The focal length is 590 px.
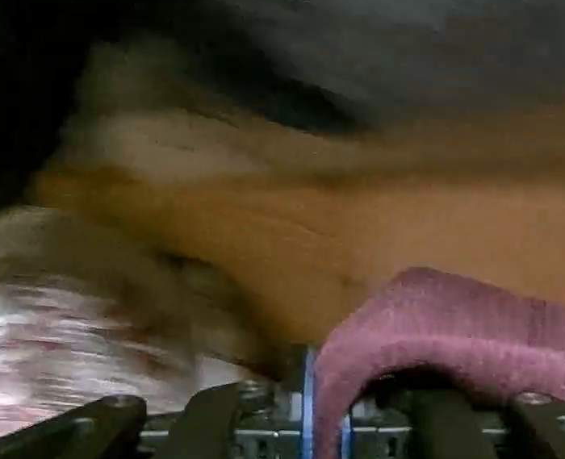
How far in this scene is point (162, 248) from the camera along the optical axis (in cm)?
45.0

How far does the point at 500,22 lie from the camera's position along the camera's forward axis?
0.167 meters

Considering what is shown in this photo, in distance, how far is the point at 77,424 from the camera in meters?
0.081

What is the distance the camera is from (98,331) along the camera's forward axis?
1.154 feet

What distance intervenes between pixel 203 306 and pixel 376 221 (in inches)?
5.29

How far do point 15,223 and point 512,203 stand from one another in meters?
0.349

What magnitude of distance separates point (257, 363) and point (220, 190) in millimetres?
115

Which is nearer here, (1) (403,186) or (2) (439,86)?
(2) (439,86)

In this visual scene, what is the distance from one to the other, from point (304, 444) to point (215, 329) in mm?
264

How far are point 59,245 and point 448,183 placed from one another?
11.12 inches

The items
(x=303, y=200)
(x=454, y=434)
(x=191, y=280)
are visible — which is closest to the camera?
(x=454, y=434)

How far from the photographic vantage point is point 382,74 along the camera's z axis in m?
0.211

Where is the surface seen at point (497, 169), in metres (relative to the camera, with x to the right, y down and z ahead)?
(0.087, -0.024, 0.233)

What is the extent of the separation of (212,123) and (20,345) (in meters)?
0.179

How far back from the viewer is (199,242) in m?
0.419

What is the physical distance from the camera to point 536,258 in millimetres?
233

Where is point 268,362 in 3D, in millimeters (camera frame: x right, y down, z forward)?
(-9, 80, 354)

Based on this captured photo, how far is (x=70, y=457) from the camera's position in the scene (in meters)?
0.072

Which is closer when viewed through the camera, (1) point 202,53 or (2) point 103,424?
(2) point 103,424

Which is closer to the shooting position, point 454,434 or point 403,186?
point 454,434

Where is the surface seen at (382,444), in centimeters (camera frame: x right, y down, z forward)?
(1.5, 3.4, 9.0)

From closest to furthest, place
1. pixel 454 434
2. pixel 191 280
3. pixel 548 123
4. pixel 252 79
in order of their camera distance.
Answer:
pixel 454 434, pixel 548 123, pixel 252 79, pixel 191 280

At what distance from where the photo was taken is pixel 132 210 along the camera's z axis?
0.483 metres
